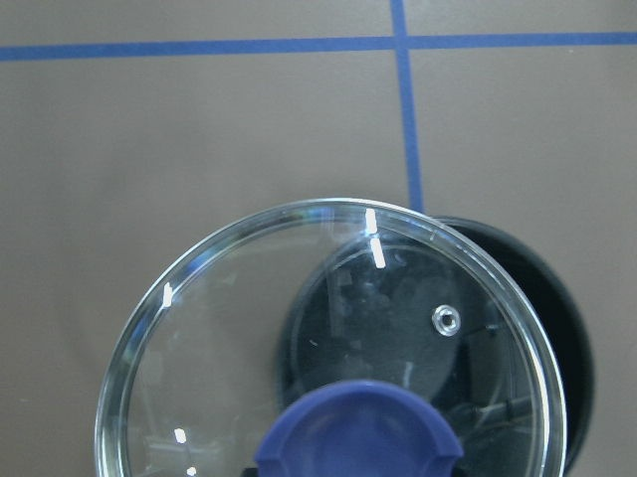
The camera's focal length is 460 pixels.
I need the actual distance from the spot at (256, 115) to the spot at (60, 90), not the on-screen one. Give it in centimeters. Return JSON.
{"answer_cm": 13.2}
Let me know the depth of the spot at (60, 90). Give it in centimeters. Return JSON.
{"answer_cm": 31.1}
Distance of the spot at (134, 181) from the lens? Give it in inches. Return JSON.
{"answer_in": 12.3}
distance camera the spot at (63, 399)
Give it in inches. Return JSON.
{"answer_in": 11.9}
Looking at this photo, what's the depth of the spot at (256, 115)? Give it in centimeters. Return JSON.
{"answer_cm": 32.4}
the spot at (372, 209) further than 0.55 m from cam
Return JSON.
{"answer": false}
